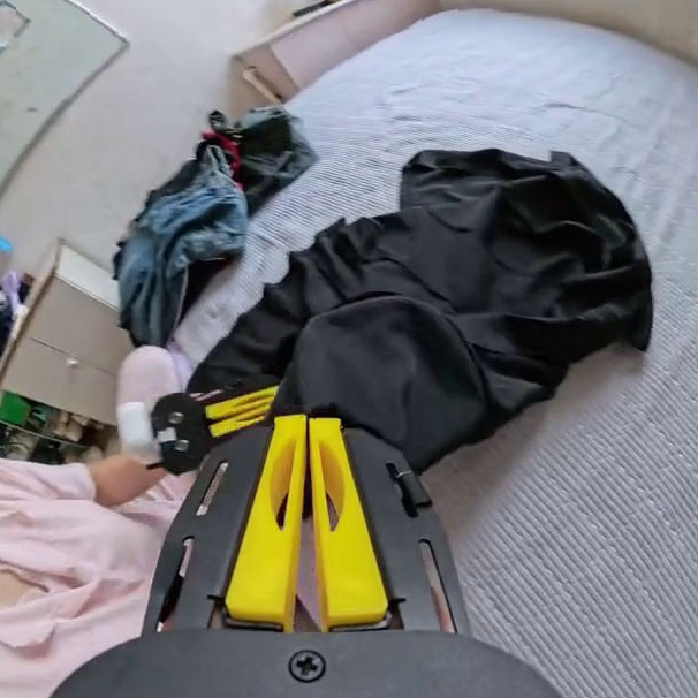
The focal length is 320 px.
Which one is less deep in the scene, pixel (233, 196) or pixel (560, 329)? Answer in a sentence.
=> Pixel (560, 329) is closer.
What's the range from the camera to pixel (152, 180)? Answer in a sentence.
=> It's roughly 150.5 centimeters from the lens.
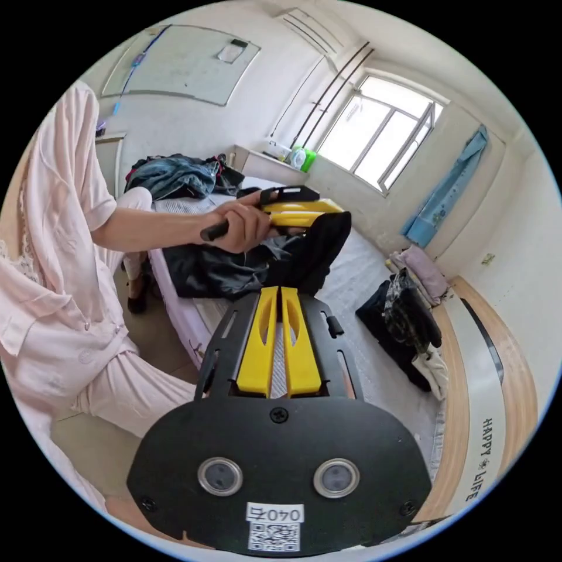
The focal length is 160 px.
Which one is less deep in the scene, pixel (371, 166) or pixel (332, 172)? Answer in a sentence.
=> Pixel (371, 166) is closer.
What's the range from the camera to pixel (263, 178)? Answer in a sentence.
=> It's roughly 200.2 centimeters from the lens.
